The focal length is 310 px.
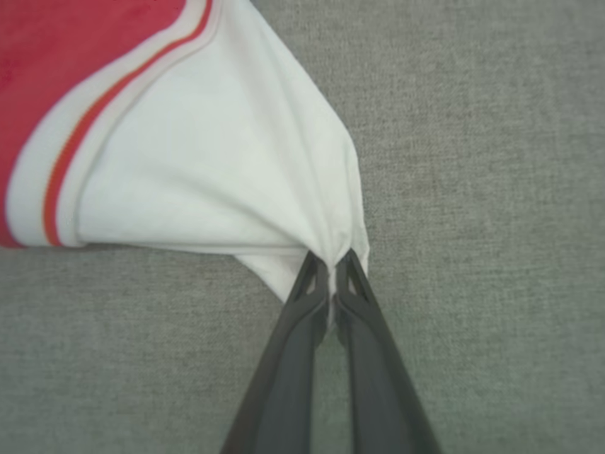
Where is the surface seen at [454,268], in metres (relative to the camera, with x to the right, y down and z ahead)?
(0.057, 0.016, 0.114)

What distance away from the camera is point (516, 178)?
0.114m

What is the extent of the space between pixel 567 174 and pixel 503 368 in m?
0.078

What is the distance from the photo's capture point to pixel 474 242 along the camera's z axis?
114 millimetres

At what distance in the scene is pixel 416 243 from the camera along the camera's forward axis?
0.115 m

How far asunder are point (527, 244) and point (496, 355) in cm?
4.3

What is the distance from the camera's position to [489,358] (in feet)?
0.358

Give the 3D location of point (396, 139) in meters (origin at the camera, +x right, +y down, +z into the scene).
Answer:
(0.036, -0.034, 0.117)

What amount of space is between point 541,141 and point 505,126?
15 mm

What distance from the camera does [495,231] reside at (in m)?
0.114

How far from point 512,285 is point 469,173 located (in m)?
0.045

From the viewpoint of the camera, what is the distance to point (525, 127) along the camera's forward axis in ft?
0.379

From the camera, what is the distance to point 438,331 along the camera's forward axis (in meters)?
0.110

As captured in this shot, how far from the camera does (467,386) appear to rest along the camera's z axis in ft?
0.354

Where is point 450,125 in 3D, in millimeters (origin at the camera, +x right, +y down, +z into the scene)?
(58, -39, 117)

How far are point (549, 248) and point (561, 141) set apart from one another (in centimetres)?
4.3

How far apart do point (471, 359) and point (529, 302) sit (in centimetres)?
3.1

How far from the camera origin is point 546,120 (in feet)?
0.378
